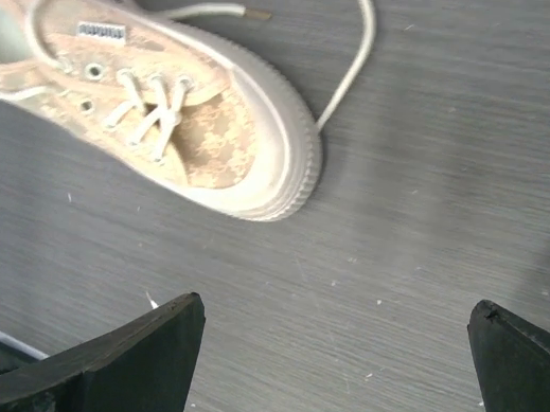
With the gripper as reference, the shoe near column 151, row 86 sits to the left.
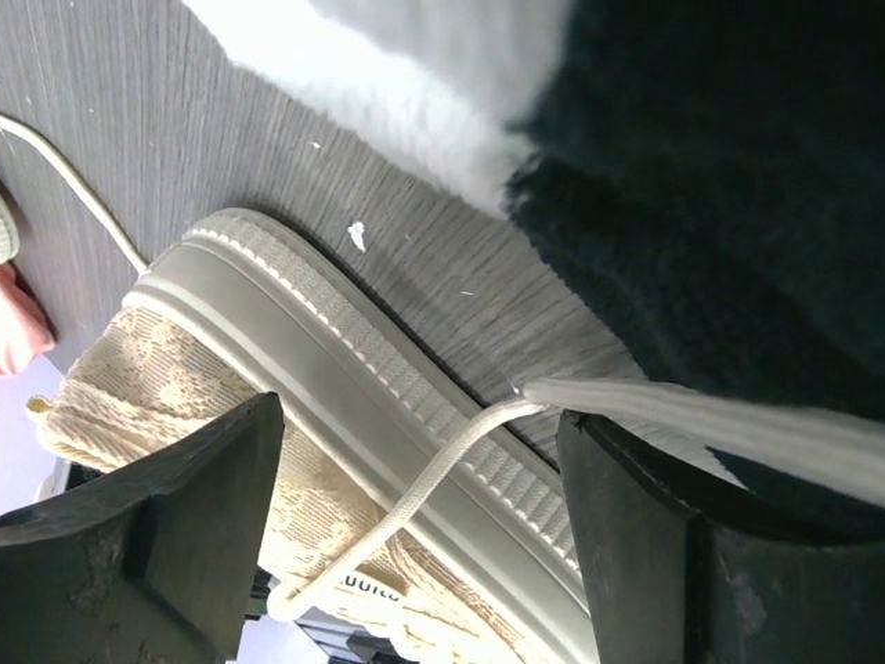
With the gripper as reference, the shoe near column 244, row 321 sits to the left.
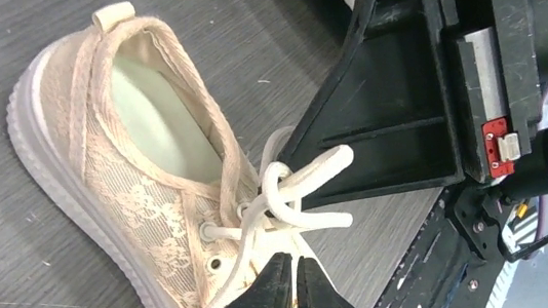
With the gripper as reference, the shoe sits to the left.
